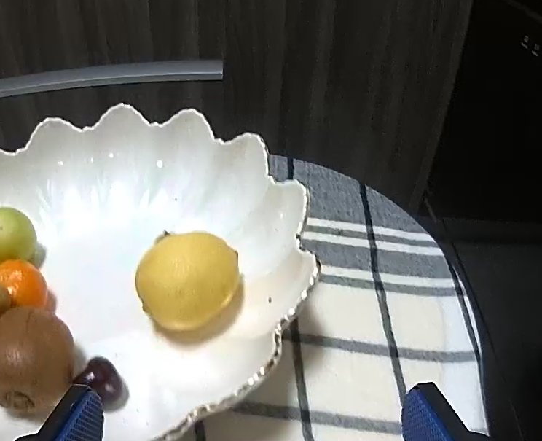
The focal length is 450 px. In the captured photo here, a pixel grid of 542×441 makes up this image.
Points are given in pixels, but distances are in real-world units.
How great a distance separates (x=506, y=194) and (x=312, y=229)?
383 millimetres

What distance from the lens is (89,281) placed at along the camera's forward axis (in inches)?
11.74

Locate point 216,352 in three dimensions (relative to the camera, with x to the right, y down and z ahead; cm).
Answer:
(-3.2, 7.7, 25.3)

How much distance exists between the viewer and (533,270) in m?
0.516

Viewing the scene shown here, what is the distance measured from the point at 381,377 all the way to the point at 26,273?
0.758 ft

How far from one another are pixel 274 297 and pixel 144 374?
0.089 meters

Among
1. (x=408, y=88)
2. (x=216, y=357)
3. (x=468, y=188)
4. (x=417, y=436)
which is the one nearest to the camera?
(x=417, y=436)

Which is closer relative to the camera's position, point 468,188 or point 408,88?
point 468,188

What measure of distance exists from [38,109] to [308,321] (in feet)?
2.339

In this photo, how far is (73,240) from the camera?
1.071ft

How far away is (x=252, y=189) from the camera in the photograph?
0.306 metres

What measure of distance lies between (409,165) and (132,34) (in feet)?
1.916

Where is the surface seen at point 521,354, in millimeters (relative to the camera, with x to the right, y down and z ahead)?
(350, 176, 534)

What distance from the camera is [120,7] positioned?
650mm

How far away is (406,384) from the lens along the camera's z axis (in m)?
0.252

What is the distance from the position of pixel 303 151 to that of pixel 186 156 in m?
0.542

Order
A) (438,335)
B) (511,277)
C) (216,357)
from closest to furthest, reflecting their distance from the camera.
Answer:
(216,357), (438,335), (511,277)

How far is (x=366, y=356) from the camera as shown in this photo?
0.876 ft

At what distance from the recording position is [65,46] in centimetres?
68.3

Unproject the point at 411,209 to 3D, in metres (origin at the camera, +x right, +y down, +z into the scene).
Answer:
(0.314, -0.028, 0.970)

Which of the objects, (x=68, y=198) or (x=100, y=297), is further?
(x=68, y=198)

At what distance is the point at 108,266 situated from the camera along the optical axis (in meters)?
0.309

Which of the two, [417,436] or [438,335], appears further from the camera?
[438,335]
